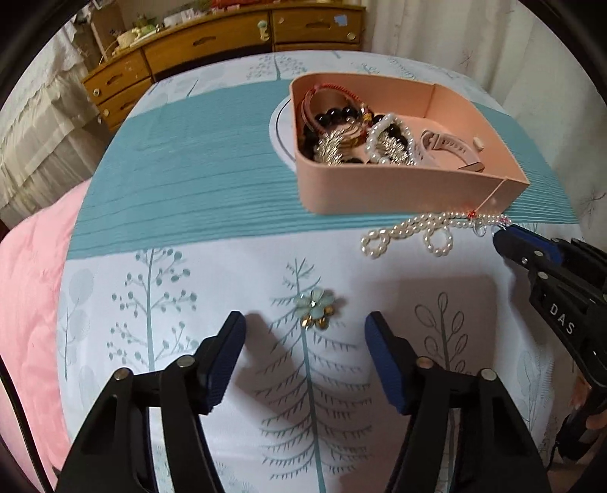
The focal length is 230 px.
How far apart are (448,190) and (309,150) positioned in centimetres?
10.2

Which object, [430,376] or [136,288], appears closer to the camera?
[430,376]

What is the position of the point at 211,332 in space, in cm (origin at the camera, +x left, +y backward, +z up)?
(5.3, -12.4, -4.4)

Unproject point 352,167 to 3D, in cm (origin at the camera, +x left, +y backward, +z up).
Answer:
(-2.6, -11.0, 4.6)

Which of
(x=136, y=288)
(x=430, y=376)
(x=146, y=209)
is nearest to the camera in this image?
(x=430, y=376)

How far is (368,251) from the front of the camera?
0.140 metres

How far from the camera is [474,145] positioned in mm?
160

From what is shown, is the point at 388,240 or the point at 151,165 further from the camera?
the point at 151,165

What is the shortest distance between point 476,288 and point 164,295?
21.2 centimetres

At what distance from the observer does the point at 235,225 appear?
0.494ft

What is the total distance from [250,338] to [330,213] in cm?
9.1

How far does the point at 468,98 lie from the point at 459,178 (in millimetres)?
306

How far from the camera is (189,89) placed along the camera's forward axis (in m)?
0.245

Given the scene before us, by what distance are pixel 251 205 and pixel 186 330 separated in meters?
0.094

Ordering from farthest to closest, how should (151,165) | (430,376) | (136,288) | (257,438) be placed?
(151,165) > (136,288) > (257,438) > (430,376)

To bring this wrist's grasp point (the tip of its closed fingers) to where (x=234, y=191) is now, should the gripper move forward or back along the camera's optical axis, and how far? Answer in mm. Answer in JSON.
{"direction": "forward", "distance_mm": 31}

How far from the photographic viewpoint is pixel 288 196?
15.9 centimetres

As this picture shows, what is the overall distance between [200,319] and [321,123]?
174 millimetres

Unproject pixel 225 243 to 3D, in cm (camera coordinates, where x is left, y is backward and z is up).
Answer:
(5.0, -14.6, 0.9)

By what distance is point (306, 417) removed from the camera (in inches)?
4.14

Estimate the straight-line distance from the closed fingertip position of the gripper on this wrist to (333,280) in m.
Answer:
0.029

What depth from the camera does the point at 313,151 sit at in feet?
0.512

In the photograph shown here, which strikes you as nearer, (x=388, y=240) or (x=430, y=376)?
(x=430, y=376)

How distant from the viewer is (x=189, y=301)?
0.131 metres

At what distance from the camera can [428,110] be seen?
0.186m

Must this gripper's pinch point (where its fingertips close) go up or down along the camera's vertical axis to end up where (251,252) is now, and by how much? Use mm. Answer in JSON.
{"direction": "up", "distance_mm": 38}

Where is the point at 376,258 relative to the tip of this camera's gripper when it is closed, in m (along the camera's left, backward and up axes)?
(-0.046, -0.008, 0.034)
